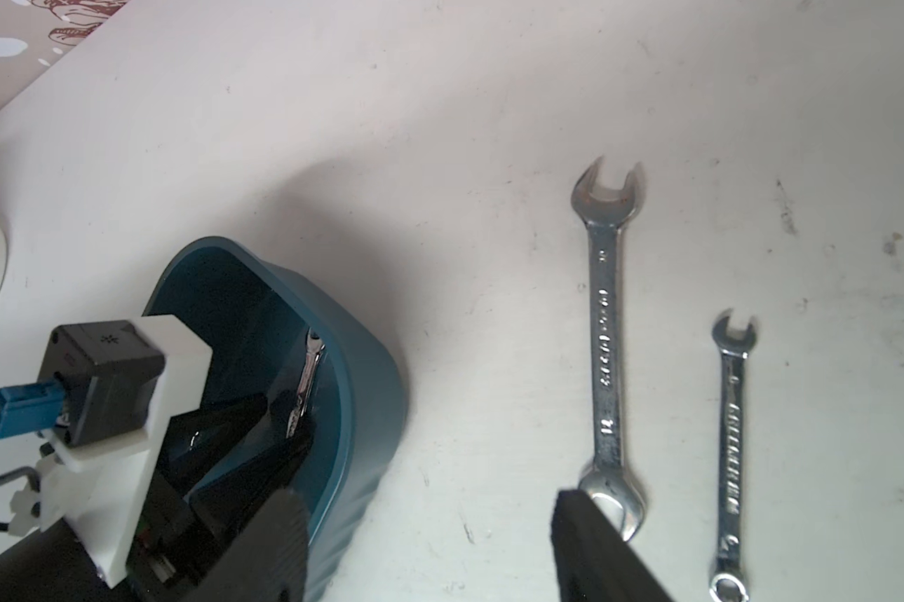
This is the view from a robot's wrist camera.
Q1. Determine whether the small wrench at 728,588 is within 30 centimeters of the end-effector fingertips.
[A] Yes
[B] No
A1. [A]

